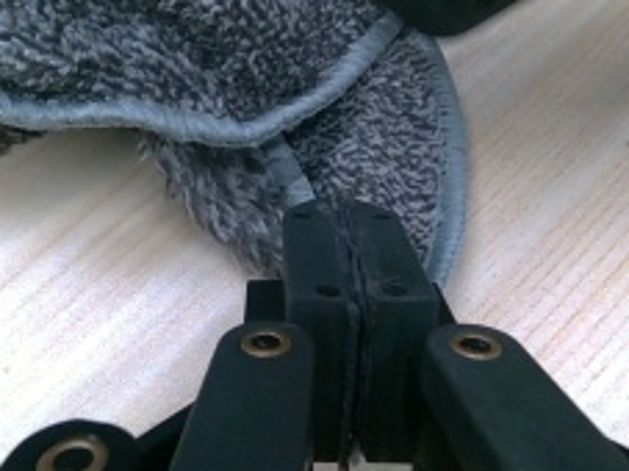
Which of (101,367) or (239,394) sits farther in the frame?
(101,367)

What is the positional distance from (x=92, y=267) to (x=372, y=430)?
0.220 feet

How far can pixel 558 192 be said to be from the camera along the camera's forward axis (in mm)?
124

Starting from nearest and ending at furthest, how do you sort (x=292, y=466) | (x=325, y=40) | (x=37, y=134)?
1. (x=292, y=466)
2. (x=325, y=40)
3. (x=37, y=134)

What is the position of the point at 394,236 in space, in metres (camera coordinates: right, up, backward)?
(0.012, 0.000, -0.089)

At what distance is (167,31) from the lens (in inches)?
3.73

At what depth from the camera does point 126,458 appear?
5.7 cm

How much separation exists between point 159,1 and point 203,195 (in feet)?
0.115

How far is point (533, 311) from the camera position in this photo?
0.114 meters

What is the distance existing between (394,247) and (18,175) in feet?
0.282

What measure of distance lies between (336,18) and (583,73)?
6.2cm

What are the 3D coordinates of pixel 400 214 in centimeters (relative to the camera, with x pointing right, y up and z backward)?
(1.4, 0.4, -10.3)

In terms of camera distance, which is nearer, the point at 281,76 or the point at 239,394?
the point at 239,394

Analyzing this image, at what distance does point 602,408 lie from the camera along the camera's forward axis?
0.350 feet

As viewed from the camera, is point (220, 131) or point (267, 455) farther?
point (220, 131)

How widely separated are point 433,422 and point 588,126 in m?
0.086

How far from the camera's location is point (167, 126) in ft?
0.308

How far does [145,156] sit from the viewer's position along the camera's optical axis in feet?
0.418

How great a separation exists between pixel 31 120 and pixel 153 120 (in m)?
0.018

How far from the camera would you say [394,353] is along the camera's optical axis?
0.249ft

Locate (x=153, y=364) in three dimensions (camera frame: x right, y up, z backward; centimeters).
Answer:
(-3.0, -2.4, -10.9)

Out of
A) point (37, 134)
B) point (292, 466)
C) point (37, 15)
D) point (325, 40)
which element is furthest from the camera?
point (37, 134)

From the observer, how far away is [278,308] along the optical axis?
0.084 meters
